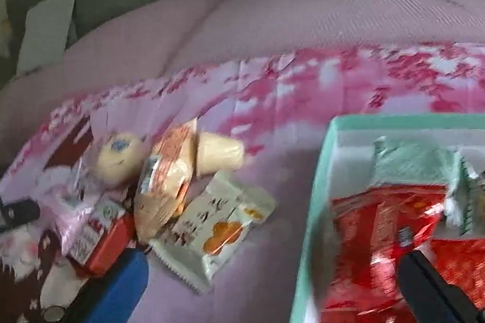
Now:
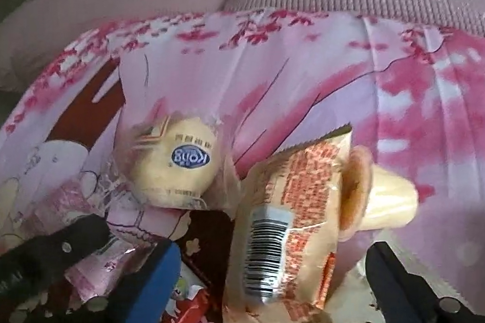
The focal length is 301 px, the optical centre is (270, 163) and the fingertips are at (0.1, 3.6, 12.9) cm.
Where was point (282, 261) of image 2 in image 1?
[152, 176]
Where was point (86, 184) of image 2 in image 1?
[70, 184]
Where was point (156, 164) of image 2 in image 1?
[103, 154]
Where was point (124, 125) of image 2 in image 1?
[93, 150]
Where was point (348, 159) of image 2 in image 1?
[195, 131]
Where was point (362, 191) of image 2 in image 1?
[200, 144]
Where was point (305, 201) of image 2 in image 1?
[169, 151]
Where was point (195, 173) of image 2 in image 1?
[124, 153]
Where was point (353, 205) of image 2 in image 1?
[197, 153]
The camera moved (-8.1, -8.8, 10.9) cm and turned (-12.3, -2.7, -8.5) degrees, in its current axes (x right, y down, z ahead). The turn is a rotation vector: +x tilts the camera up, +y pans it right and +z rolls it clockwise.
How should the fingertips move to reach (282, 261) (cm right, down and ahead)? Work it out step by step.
In image 1: (152, 176)
Lens distortion: small
Without the rotation = (152, 176) rotated by (12.3, 2.7, 8.5) degrees = (170, 95)
Shift in y = 95 - 261 = -166 px
Pixels from centre = 95 - 163 = -68 px
Depth = (focal length * move down - pixels from centre * move ahead) / shift = (301 * (-8.8) - (-68) * 10.9) / (-166) = (-2648.8 - (-741.2)) / (-166) = -1907.6 / (-166) = 11.5 cm
Right of the camera ~ 0.5 cm
Down from the camera ~ 3.9 cm
From the fingertips = (right, down, depth) - fingertips = (0.5, 3.9, 11.5) - (0.1, 3.6, 12.9) = (0.4, 0.3, -1.4) cm
Would closing now pinch that exact spot? yes
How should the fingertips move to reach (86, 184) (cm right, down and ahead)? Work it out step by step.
In image 1: (70, 184)
Lens distortion: noticeable, but triangulation still works here
Without the rotation = (70, 184) rotated by (12.3, 2.7, 8.5) degrees = (90, 91)
Shift in y = 91 - 184 = -93 px
Pixels from centre = 91 - 163 = -72 px
Depth = (focal length * move down - pixels from centre * move ahead) / shift = (301 * (-8.8) - (-72) * 10.9) / (-93) = (-2648.8 - (-784.8)) / (-93) = -1864 / (-93) = 20.0 cm
Right of the camera ~ -14.1 cm
Down from the camera ~ 1.6 cm
From the fingertips = (right, down, depth) - fingertips = (-14.1, 1.6, 20.0) - (0.1, 3.6, 12.9) = (-14.2, -2.0, 7.1) cm
Would closing now pinch that exact spot? no
